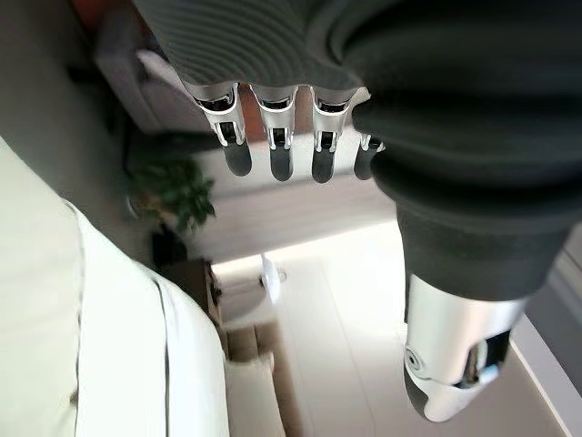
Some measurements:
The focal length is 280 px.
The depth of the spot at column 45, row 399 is 46.0 cm.
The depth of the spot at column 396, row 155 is 6.0 cm.
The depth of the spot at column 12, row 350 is 42.7 cm.
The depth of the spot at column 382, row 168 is 6.4 cm.
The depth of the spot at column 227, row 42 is 6.7 cm.
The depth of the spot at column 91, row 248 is 70.6 cm.
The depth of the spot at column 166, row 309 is 105.0 cm.
